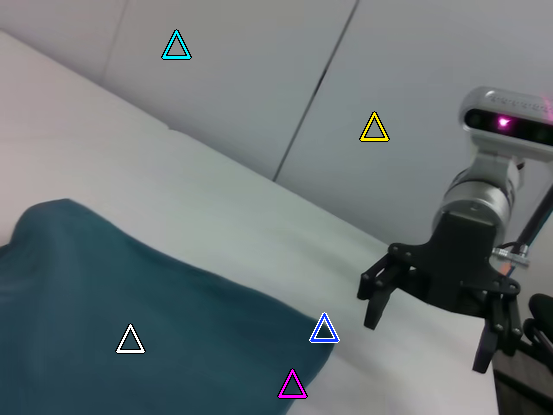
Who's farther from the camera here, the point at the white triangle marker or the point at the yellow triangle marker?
the point at the yellow triangle marker
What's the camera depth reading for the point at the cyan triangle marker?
about 94.8 cm
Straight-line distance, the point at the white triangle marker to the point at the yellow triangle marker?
about 61.8 cm
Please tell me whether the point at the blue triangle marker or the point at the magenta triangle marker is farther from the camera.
the point at the blue triangle marker
